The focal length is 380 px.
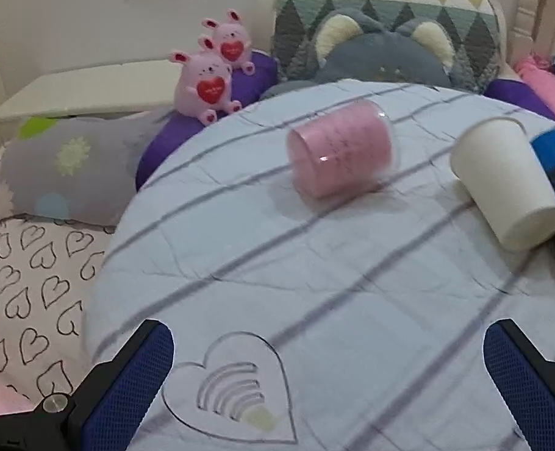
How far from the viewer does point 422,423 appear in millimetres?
155

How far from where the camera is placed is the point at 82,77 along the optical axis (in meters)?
1.25

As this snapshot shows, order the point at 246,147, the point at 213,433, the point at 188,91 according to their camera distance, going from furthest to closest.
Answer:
the point at 188,91 > the point at 246,147 > the point at 213,433

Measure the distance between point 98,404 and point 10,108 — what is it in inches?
60.41

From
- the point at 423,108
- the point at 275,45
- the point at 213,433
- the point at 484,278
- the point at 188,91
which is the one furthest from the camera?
the point at 275,45

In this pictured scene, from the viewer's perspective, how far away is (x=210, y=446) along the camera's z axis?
0.15 metres

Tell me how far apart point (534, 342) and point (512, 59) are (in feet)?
3.90

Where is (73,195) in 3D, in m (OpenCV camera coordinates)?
(-0.536, -0.072, 0.879)

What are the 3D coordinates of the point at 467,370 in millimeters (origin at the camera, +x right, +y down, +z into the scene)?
(99, 80, 173)

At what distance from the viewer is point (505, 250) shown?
23.6 centimetres

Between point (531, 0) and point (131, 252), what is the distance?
4.298 feet

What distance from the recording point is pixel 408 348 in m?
0.19

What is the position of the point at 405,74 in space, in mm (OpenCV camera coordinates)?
(304, -367, 821)

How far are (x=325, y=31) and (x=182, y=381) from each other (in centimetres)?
91.4

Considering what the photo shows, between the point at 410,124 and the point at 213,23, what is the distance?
643 mm

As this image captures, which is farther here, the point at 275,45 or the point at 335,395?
the point at 275,45

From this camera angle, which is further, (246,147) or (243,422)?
(246,147)

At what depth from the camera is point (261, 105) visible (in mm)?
406

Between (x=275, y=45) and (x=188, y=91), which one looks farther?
(x=275, y=45)

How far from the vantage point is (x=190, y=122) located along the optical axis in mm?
672

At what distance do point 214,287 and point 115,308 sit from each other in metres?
0.07

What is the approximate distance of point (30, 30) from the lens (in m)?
1.22

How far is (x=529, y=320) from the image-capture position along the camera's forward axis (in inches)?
7.51
